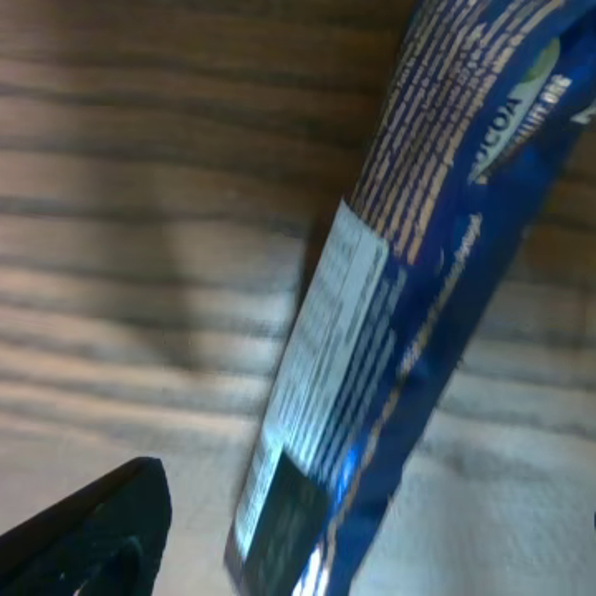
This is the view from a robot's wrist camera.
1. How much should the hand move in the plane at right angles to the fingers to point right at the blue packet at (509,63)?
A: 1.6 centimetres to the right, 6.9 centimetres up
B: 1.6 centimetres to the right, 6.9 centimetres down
A
